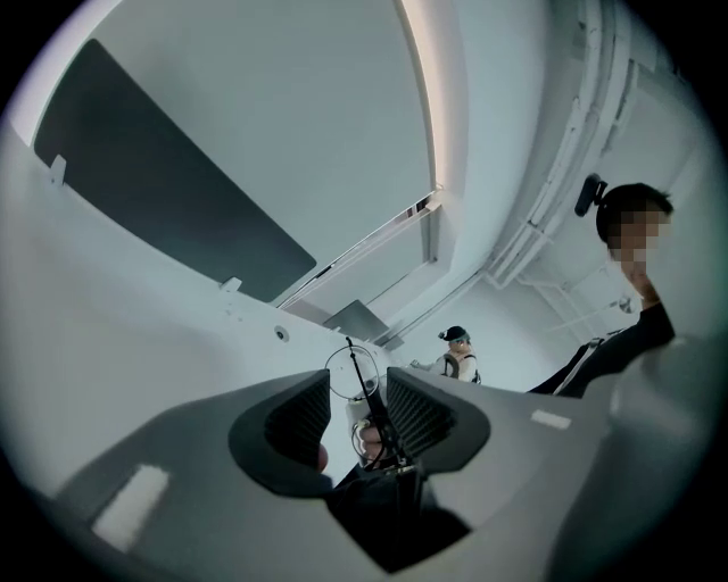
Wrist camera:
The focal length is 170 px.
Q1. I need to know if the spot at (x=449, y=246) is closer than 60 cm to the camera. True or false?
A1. false

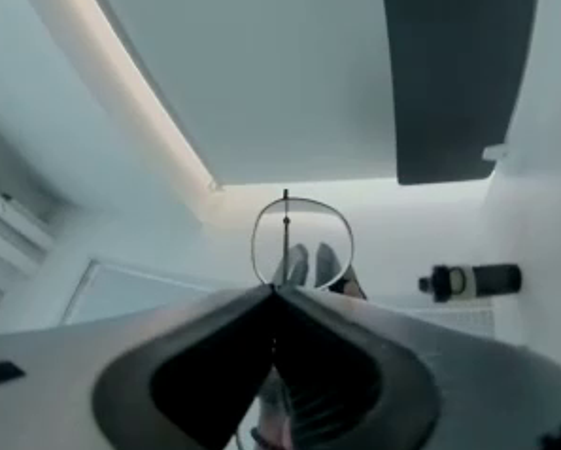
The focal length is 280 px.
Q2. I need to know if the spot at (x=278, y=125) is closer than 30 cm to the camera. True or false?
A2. false

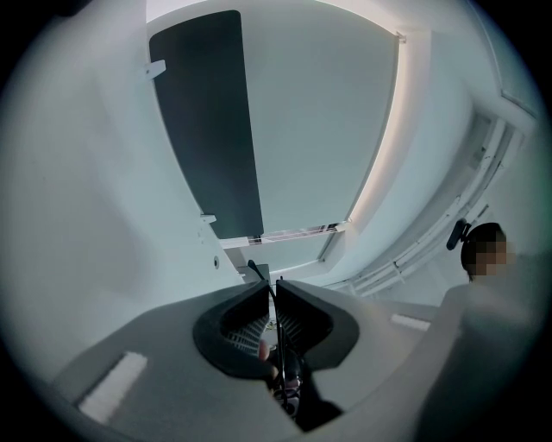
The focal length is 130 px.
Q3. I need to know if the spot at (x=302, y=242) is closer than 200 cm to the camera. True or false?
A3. true

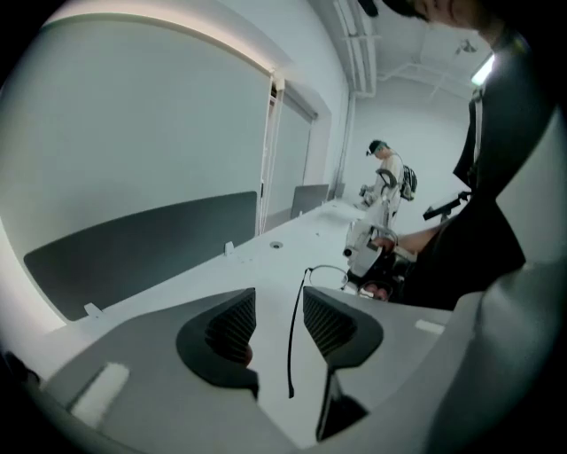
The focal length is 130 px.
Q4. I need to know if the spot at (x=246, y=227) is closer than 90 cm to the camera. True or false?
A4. true

